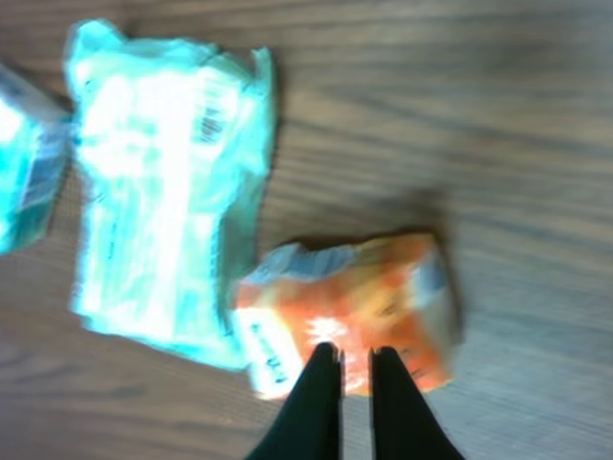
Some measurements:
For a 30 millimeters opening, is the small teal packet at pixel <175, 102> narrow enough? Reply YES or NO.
NO
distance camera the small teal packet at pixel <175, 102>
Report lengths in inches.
about 6.2 inches
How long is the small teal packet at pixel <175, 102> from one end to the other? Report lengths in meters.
about 0.113 meters
